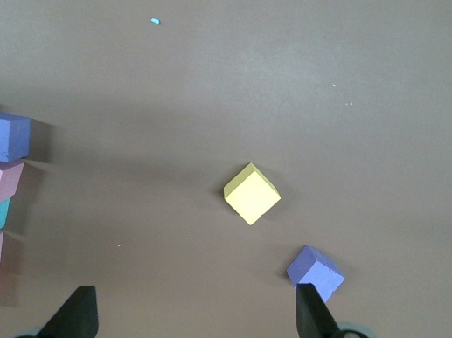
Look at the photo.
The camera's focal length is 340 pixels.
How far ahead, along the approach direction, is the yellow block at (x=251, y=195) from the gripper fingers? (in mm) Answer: About 336 mm along the axis.
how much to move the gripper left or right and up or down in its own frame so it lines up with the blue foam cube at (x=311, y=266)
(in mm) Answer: You'd move 159 mm to the right and 141 mm down.
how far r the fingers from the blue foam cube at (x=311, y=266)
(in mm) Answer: About 409 mm straight-line.
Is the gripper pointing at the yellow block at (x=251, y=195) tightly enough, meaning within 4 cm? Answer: no
